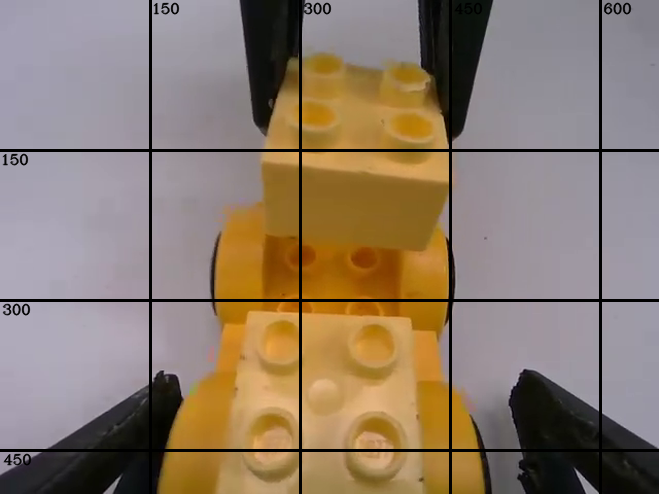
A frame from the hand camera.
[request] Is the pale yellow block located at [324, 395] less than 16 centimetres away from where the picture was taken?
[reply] Yes.
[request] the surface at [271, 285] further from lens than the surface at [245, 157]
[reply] No.
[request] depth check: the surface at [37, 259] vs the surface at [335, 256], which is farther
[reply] The surface at [37, 259].
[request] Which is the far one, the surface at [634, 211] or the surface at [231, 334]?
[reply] The surface at [634, 211].
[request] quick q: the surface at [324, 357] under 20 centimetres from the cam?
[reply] Yes.
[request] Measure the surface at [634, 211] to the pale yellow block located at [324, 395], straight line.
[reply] 15 centimetres.
